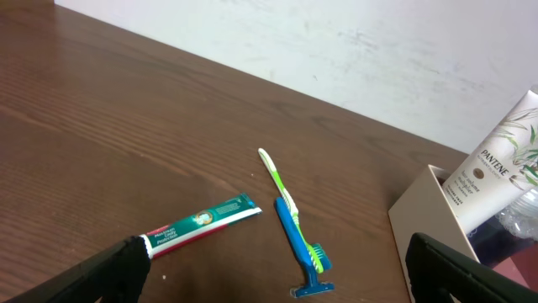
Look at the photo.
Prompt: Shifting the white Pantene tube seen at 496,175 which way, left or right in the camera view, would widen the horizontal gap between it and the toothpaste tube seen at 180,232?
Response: Right.

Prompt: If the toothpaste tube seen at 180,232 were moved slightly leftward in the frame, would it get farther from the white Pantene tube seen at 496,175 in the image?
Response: Yes.

